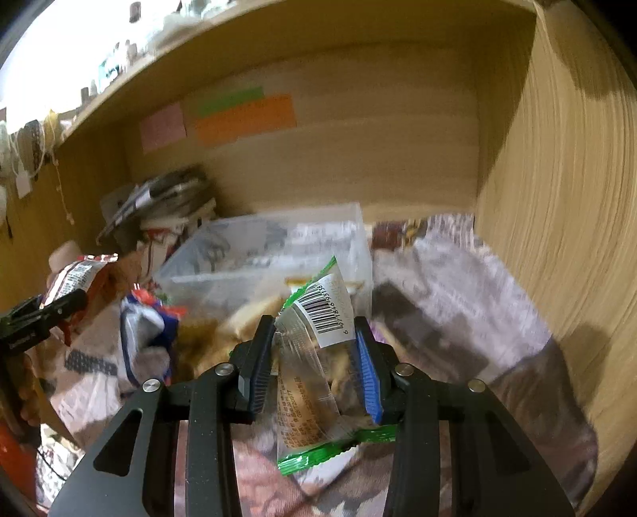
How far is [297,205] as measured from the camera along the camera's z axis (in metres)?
0.458

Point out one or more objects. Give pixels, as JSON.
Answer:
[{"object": "clear plastic box", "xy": [263, 255]}]

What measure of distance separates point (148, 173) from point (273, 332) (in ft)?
1.927

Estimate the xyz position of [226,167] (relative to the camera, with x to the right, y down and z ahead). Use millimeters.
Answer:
(-170, -191, 441)

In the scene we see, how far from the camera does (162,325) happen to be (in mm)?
154

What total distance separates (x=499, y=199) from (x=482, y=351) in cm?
22.5

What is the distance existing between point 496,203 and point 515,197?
62 mm

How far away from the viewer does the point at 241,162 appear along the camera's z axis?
1.410 feet

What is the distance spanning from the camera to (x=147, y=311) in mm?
156

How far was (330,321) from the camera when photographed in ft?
0.372

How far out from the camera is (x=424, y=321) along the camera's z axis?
240 millimetres

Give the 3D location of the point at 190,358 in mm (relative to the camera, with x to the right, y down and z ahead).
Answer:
(-105, 82, 184)

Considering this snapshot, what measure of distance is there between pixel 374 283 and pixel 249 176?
310 millimetres

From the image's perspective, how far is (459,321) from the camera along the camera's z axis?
0.747 feet

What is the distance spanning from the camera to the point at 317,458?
81 millimetres

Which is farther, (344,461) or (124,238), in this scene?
(124,238)

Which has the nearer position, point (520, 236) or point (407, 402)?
point (407, 402)

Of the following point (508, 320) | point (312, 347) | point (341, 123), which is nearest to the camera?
point (312, 347)
